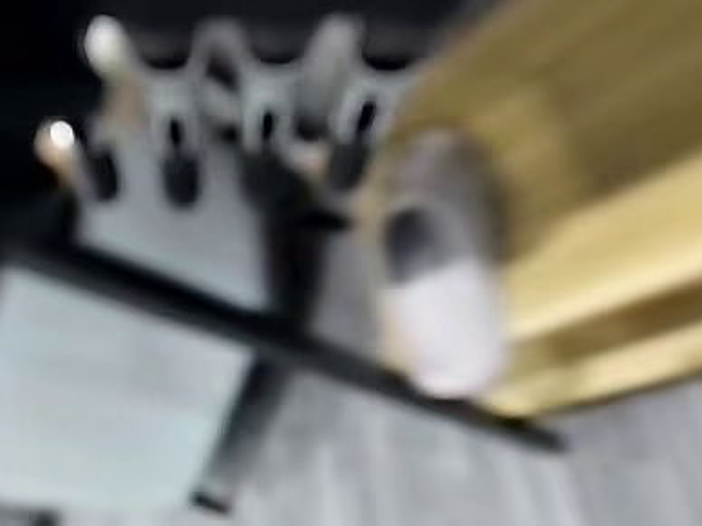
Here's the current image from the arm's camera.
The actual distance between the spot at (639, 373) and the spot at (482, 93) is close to 31.8 centimeters.
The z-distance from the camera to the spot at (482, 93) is 53.8 centimeters.
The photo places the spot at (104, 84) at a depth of 7.7 centimeters.
